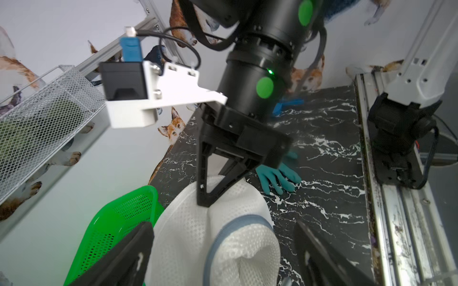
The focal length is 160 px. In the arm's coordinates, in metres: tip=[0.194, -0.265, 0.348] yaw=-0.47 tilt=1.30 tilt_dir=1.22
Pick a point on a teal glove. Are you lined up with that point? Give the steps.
Teal glove: pixel (268, 173)
Going straight down, the gripper lands: below the picture
Error right in the picture ~ 0.008 m
Error up in the picture ~ 0.242 m
Picture right, in the arm's axes = (cos(yaw), sin(yaw)) = (cos(-0.47), sin(-0.47)) = (0.892, -0.453)
Picture up, in the arm's axes = (-sin(yaw), cos(yaw)) = (0.453, 0.892)
Move = error right * picture right + error up * picture up = 0.008 * (0.892, -0.453) + 0.242 * (0.453, 0.892) = (0.117, 0.212) m
New position = tip + move = (0.194, -0.265) + (0.117, 0.212) = (0.311, -0.053) m
Distance to move = sqrt(0.117**2 + 0.212**2) = 0.242 m
Lined up (within 0.02 m)? 0.242 >= 0.02, so no
